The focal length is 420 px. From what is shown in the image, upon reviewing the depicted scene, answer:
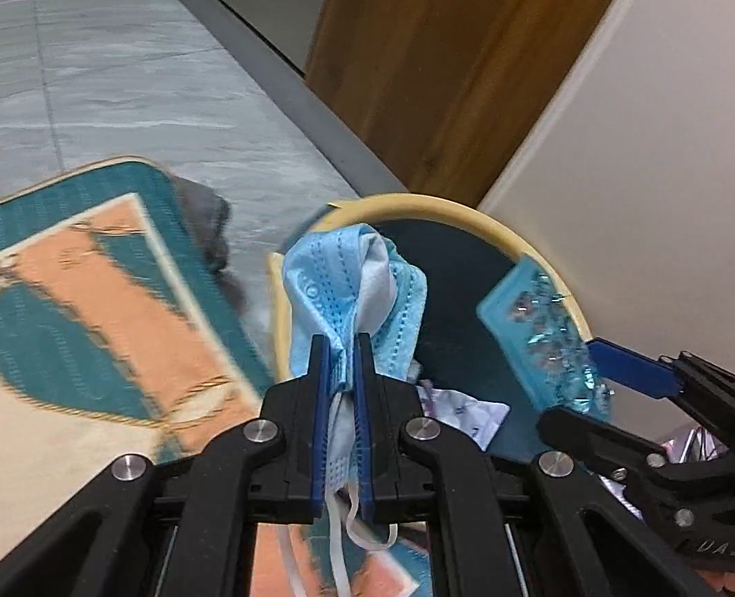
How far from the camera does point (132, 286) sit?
9.58 inches

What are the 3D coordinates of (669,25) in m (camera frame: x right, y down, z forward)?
(0.215, -0.176, 0.189)

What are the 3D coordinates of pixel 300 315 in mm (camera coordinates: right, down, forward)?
(-20, 5, 124)

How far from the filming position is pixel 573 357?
17.2 centimetres

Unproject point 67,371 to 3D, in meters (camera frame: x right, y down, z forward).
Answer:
(-0.176, 0.049, 0.203)

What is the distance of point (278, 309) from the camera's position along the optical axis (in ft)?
0.792

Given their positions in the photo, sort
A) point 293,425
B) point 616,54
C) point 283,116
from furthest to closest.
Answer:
point 283,116 > point 616,54 > point 293,425

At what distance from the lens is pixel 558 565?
0.052m

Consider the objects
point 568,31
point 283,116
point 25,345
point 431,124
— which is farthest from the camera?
point 283,116

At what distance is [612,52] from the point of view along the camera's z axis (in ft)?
0.760

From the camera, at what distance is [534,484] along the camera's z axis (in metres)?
0.068

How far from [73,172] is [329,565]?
0.338 meters

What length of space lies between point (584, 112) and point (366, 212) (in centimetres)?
19.0

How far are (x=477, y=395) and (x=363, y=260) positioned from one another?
0.353 metres

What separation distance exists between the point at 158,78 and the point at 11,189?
1.314 ft

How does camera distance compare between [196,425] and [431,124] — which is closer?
[196,425]

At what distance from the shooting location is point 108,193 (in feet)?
0.870

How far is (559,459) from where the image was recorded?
7.1 cm

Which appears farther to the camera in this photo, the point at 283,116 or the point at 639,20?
the point at 283,116

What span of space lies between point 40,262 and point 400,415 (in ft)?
0.880

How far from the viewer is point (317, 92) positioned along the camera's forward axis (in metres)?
0.654

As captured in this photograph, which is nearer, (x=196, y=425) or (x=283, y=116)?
(x=196, y=425)

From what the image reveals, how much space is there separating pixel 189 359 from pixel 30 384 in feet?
0.344
